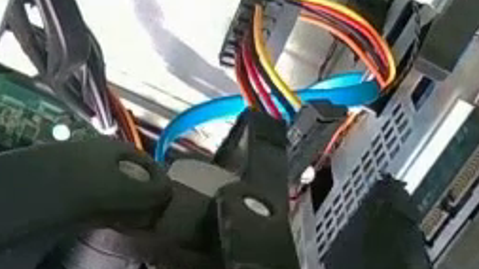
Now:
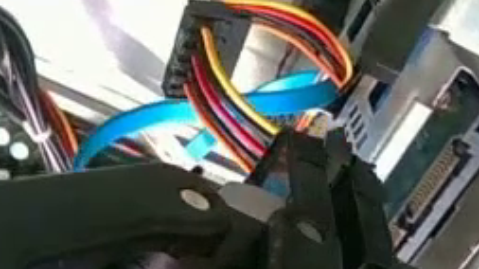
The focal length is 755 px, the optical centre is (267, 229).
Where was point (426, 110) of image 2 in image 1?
[469, 107]
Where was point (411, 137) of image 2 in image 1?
[453, 131]
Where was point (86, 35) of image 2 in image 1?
[140, 39]
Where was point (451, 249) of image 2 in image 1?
out of view
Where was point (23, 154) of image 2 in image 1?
hidden
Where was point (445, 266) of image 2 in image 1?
out of view
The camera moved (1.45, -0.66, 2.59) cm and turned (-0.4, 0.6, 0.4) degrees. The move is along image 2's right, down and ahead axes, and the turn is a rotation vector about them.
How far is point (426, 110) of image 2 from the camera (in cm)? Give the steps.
In image 1: (469, 107)
Lens distortion: small
With the camera's turn undone = (469, 107) rotated by (0.4, -0.6, -0.4) degrees = (460, 101)
Parallax in x = 460 - 426 = 34 px
Pixels from centre = 460 - 267 = 193 px
Depth = (focal length * move right - pixels from centre * move ahead) / parallax = (755 * 1.45 - 193 * 2.59) / 34 = (1094.75 - 499.87) / 34 = 594.88 / 34 = 17.5 cm
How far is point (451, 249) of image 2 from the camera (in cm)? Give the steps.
In image 1: out of view, so can't triangulate
Depth: about 19.2 cm
